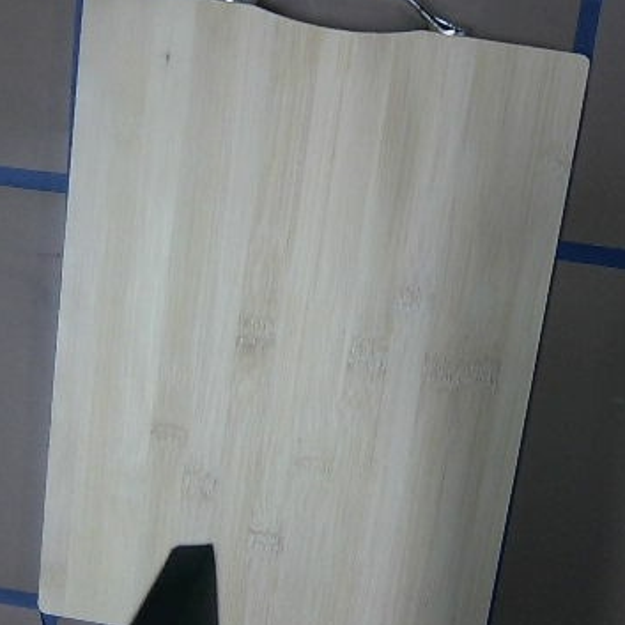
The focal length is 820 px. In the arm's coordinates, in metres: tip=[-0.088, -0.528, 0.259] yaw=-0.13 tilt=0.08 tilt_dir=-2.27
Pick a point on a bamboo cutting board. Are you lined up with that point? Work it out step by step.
Bamboo cutting board: pixel (301, 339)
Going straight down, the gripper lands at: (444, 298)
Gap right in the picture ≈ -0.071 m
Gap up in the picture ≈ -0.020 m
Picture right, in the arm's axes = (cos(yaw), sin(yaw)) = (cos(-0.13), sin(-0.13)) = (0.992, -0.130)
Picture up, in the arm's axes = (-sin(yaw), cos(yaw)) = (0.130, 0.992)
Move = gap right × picture right + gap up × picture up = -0.071 × (0.992, -0.130) + (-0.020) × (0.130, 0.992) = (-0.073, -0.011) m
Goal = tip + move = (-0.088, -0.528) + (-0.073, -0.011) = (-0.161, -0.539) m
Distance to move = √((-0.073)² + (-0.011)²) = 0.074 m
Lined up (within 0.02 m)? 0.074 ≥ 0.02, so no
